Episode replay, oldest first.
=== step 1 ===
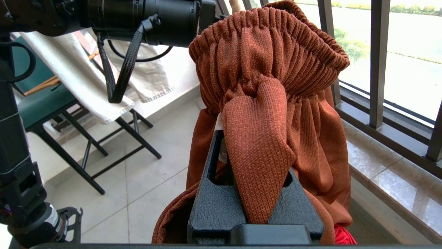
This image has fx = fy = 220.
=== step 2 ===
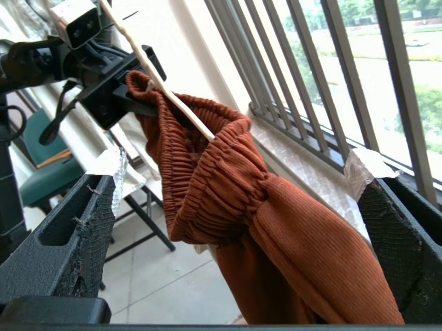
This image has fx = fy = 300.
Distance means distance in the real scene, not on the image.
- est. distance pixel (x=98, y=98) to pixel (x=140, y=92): 57 millimetres
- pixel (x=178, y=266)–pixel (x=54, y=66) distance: 1139 millimetres
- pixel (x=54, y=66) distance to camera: 395 millimetres
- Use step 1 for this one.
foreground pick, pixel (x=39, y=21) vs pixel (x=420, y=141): Pixel (x=39, y=21)
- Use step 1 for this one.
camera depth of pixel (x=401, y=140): 494 millimetres
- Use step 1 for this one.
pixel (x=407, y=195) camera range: 462 millimetres
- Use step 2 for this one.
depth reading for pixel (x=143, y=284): 1366 millimetres
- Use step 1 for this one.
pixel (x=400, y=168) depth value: 503 millimetres
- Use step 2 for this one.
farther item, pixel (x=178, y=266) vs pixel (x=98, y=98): Pixel (x=178, y=266)
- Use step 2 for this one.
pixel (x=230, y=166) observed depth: 212 millimetres
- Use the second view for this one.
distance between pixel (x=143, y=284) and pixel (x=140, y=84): 1273 millimetres
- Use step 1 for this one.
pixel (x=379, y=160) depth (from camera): 538 millimetres
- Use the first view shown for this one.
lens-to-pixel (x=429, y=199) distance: 440 millimetres
